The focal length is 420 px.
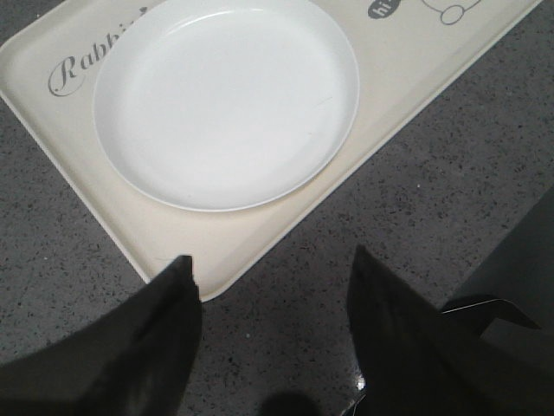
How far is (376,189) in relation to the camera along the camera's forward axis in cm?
28.1

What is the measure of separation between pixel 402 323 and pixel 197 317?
0.05 m

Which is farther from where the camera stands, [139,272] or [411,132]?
[411,132]

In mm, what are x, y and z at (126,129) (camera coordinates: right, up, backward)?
(-109, 43, -307)

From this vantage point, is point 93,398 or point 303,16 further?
point 303,16

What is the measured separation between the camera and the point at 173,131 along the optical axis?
0.31 meters

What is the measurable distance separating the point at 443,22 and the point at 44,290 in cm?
33.8

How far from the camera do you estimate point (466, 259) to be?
0.26m

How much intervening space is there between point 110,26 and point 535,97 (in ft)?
1.08

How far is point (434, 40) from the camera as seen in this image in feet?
1.05

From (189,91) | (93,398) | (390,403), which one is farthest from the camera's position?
(189,91)

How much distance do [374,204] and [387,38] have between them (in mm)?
134

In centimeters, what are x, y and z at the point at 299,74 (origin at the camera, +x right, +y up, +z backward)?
(1.6, 8.5, -31.5)

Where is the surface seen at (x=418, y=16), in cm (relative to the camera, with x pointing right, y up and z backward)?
(10.8, 13.2, -32.8)

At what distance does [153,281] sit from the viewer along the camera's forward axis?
0.317ft

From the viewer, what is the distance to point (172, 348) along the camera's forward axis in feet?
0.30

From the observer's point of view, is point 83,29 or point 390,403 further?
point 83,29

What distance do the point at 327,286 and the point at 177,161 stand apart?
13.3 centimetres

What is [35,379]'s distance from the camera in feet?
0.20

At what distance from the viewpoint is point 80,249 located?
282mm

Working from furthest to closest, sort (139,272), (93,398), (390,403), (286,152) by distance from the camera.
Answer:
1. (286,152)
2. (139,272)
3. (390,403)
4. (93,398)

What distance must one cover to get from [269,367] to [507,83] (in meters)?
0.25

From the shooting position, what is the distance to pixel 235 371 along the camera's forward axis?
0.24 metres
